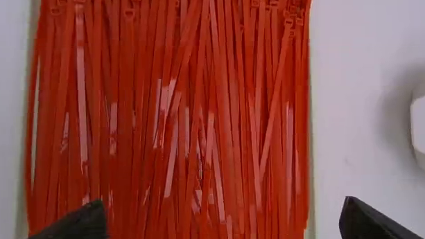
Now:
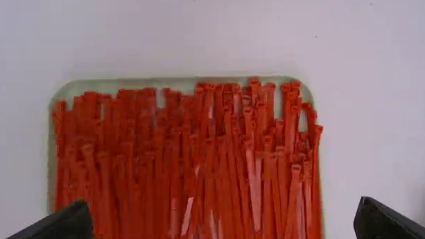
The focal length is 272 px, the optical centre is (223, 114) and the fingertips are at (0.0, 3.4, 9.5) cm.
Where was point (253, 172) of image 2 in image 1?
[248, 19]
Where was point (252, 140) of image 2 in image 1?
out of view
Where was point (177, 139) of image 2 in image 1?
out of view
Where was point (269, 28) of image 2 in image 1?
out of view
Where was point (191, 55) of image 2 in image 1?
out of view
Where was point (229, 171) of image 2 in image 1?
[225, 14]
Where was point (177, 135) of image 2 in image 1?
out of view
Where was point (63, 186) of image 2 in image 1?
[49, 6]
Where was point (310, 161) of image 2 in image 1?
[301, 18]
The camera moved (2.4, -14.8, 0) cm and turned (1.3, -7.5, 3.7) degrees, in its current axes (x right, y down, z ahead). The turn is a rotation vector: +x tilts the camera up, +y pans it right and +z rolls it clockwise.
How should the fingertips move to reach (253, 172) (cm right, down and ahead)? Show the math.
In image 1: (248, 19)
Lens distortion: small
With the camera's turn undone = (248, 19) rotated by (-1.3, 7.5, -3.7) degrees = (278, 22)
Parallax in y = 22 - 172 = -150 px
Pixels from centre = 22 - 114 = -92 px
Depth = (focal length * move down - pixels from centre * move ahead) / parallax = (272 * (-14.8) - (-92) * 0) / (-150) = (-4025.6 - 0) / (-150) = -4025.6 / (-150) = 26.8 cm
Right of the camera = (x - centre x) * depth / focal length = (253 - 223) * 26.8 / 272 = 3.0 cm
Down from the camera = (y - centre y) * depth / focal length = (172 - 114) * 26.8 / 272 = 5.7 cm
From the fingertips = (right, down, depth) - fingertips = (3.0, 5.7, 26.8) - (0.0, 3.4, 9.5) = (3.0, 2.3, 17.3) cm
If I closed now, would that point be between the fingertips? no
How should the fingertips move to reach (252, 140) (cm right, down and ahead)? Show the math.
In image 1: out of view, so can't triangulate
Depth ~ 26.6 cm
Right of the camera = (x - centre x) * depth / focal length = (252 - 223) * 26.6 / 272 = 2.8 cm
Down from the camera = (y - centre y) * depth / focal length = (140 - 114) * 26.6 / 272 = 2.5 cm
From the fingertips = (right, down, depth) - fingertips = (2.8, 2.5, 26.6) - (0.0, 3.4, 9.5) = (2.8, -0.9, 17.1) cm
If I closed now, would that point be between the fingertips? no
